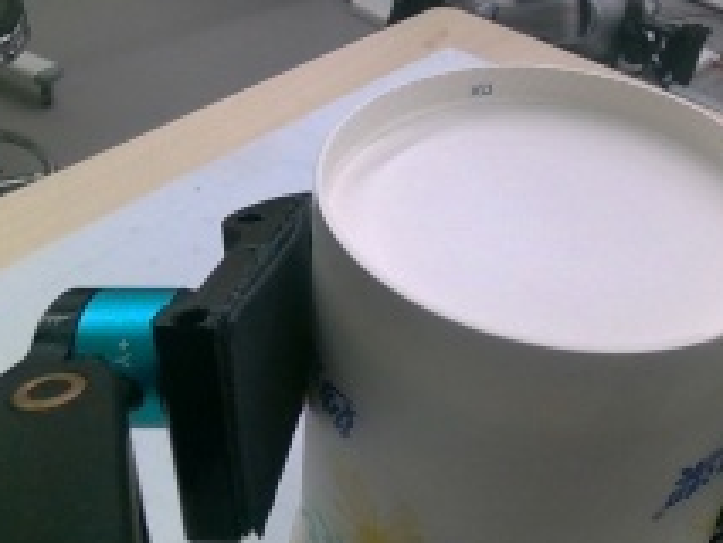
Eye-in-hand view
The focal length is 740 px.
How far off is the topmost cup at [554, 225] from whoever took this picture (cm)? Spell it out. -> Nine centimetres.
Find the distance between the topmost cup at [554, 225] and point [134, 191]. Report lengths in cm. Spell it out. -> Thirty-seven centimetres.
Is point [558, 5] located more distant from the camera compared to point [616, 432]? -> Yes.
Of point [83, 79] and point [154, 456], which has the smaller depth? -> Point [154, 456].
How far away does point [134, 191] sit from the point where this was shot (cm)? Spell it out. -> Forty-three centimetres.
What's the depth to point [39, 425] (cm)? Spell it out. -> Seven centimetres.
